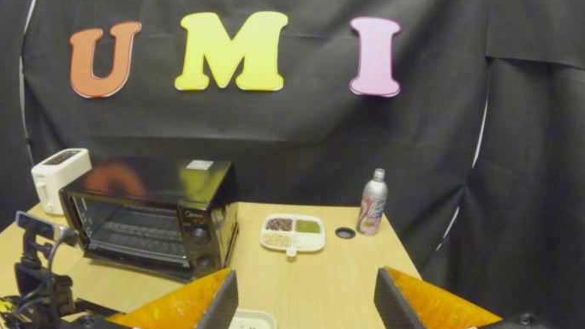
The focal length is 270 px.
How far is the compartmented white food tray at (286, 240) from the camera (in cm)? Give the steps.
Real span ≈ 15.5 cm
Opposite edges: (261, 233), (325, 238)
Apparent span = √((325 − 261)² + (238 − 233)²) = 64 px
Distance from the camera = focal length × real span / apparent span = 270 × 15.5 / 64 = 65.4 cm
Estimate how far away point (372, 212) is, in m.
0.64
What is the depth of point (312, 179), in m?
0.84
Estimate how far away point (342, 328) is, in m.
0.38
